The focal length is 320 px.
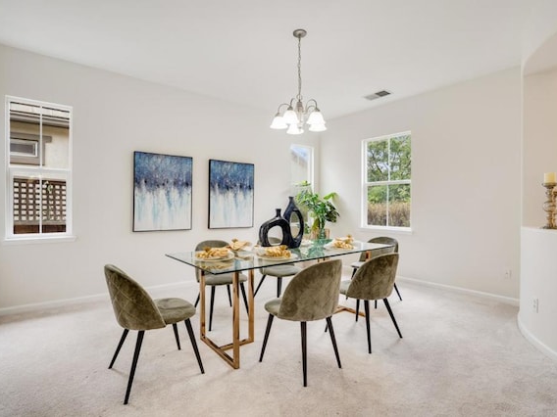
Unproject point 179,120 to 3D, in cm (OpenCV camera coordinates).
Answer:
(-140, -125, 453)

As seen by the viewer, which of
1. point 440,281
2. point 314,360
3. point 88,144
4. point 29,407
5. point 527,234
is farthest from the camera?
point 440,281

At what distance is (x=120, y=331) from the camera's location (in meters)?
2.98

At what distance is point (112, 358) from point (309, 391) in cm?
148

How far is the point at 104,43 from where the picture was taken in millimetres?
3265

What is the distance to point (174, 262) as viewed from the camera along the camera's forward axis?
14.7 ft

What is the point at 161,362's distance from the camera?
2.40 m

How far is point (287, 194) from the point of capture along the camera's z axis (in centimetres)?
579

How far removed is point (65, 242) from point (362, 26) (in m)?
3.91

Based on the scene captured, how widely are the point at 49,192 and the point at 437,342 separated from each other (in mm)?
4336

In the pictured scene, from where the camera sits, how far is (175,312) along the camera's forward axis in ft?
7.29

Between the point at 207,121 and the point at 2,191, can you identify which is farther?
the point at 207,121

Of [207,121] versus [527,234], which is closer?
[527,234]

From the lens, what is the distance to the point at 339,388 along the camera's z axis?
2072 mm

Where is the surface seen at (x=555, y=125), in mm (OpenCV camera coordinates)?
(2677, -801, 3089)

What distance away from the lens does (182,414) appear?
181 cm

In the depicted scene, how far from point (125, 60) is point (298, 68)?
1990mm

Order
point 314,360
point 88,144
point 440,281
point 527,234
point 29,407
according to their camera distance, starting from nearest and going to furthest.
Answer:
1. point 29,407
2. point 314,360
3. point 527,234
4. point 88,144
5. point 440,281

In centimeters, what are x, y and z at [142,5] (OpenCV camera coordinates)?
(-112, -168, 263)

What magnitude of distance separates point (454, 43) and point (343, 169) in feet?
9.31

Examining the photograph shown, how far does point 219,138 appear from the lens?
491 cm

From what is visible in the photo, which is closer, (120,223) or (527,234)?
(527,234)

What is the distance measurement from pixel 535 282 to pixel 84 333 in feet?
13.3
